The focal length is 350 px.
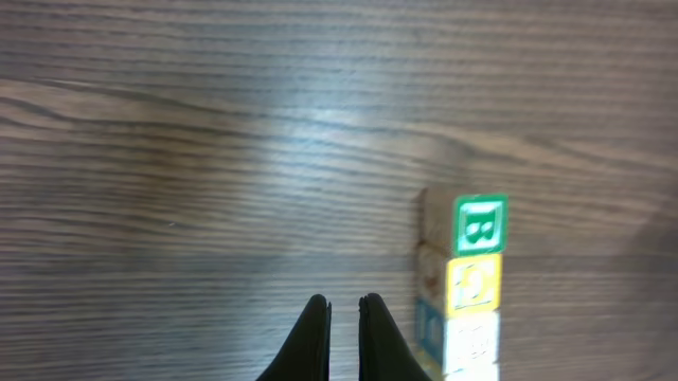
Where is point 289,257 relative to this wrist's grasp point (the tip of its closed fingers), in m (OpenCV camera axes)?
(-0.024, 0.000, 0.078)

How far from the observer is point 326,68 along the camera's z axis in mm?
167

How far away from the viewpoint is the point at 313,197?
17.2cm

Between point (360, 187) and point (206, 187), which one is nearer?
point (206, 187)

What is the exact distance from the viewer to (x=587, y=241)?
0.741ft

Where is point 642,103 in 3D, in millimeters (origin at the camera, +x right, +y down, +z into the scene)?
(199, -58, 224)

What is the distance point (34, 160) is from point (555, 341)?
0.306 metres

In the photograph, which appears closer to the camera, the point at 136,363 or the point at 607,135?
the point at 136,363

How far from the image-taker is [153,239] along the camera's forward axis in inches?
6.10

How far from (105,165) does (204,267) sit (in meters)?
0.062

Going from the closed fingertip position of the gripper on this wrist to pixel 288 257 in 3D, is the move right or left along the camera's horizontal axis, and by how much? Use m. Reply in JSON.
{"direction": "left", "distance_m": 0.025}

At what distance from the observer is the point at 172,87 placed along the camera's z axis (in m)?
0.150

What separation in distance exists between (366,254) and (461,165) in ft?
0.240

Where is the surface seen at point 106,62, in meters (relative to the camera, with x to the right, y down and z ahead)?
(-0.098, -0.054, 0.142)

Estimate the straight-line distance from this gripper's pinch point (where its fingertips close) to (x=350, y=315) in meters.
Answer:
0.097

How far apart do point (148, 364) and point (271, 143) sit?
12.0 centimetres

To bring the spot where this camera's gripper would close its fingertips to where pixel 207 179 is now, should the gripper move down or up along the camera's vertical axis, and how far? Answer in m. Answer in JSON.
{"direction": "up", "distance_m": 0.039}

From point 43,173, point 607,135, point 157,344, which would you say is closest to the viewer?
point 43,173

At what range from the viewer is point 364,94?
0.569ft

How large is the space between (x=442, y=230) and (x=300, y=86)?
98 millimetres

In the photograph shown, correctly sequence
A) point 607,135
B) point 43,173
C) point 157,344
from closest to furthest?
1. point 43,173
2. point 157,344
3. point 607,135

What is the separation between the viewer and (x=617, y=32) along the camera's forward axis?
0.696ft

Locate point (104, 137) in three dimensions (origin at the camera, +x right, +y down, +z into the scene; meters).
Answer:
(-0.100, -0.023, 0.145)

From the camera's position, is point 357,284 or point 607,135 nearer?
point 357,284

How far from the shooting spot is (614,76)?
0.707 ft

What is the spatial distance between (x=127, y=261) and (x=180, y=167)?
0.048 meters

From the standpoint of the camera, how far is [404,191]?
18.5 centimetres
